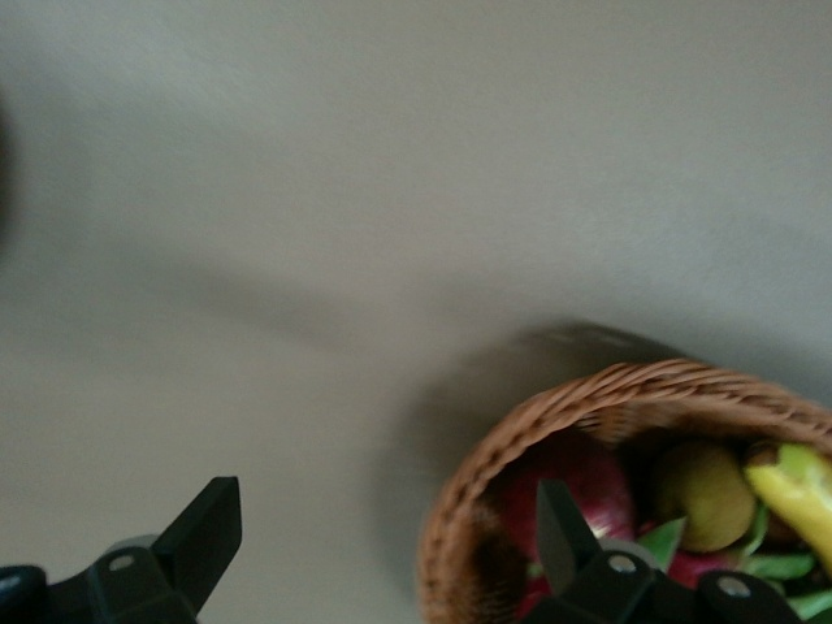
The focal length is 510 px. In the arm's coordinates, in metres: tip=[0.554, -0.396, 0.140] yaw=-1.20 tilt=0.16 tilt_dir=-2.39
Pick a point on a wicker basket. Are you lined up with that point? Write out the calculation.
Wicker basket: pixel (486, 571)
Spot straight below the gripper: (388, 366)
Gap right in the image ≈ 0.055 m
Gap up in the image ≈ -0.126 m
Image right, in the arm's axes = (cos(yaw), sin(yaw)) = (cos(-1.20), sin(-1.20)) = (0.362, -0.932)
Image up, in the arm's axes = (-sin(yaw), cos(yaw)) = (0.932, 0.362)
Move = gap right × image right + gap up × image up = 0.055 × (0.362, -0.932) + (-0.126) × (0.932, 0.362) = (-0.098, -0.097) m
Target = tip + move = (0.554, -0.396) + (-0.098, -0.097) = (0.456, -0.493) m
Length of the move = √((-0.098)² + (-0.097)²) = 0.138 m
Lined up (within 0.02 m)? 0.138 ≥ 0.02, so no
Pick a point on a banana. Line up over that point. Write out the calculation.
Banana: pixel (789, 475)
Spot straight below the gripper: (388, 366)
Gap right in the image ≈ 0.208 m
Gap up in the image ≈ -0.047 m
Image right, in the arm's axes = (cos(yaw), sin(yaw)) = (cos(-1.20), sin(-1.20)) = (0.362, -0.932)
Image up, in the arm's axes = (-sin(yaw), cos(yaw)) = (0.932, 0.362)
Move = gap right × image right + gap up × image up = 0.208 × (0.362, -0.932) + (-0.047) × (0.932, 0.362) = (0.031, -0.211) m
Target = tip + move = (0.554, -0.396) + (0.031, -0.211) = (0.585, -0.607) m
Length of the move = √(0.031² + (-0.211)²) = 0.213 m
Lined up to begin with (within 0.02 m)? 0.213 ≥ 0.02, so no
